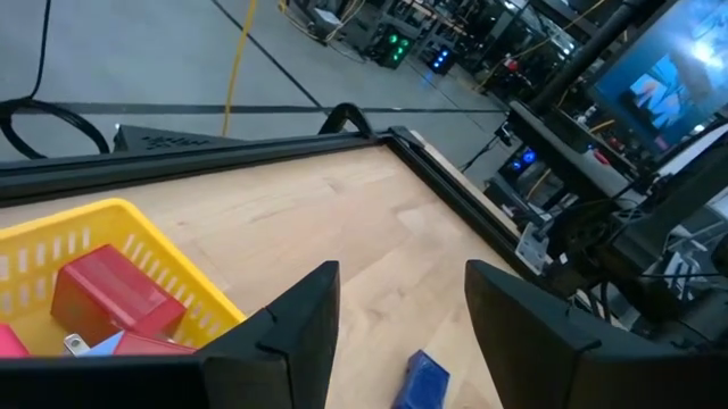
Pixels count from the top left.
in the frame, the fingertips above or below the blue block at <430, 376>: Above.
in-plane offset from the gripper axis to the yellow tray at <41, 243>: Left by 17.0 cm / down by 2.2 cm.
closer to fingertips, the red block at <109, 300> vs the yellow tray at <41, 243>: The red block.
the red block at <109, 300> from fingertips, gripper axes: Left by 13.5 cm / down by 4.7 cm / forward by 5.4 cm.
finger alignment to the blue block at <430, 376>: Right by 4.1 cm / down by 17.6 cm.
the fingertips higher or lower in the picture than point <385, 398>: Higher.
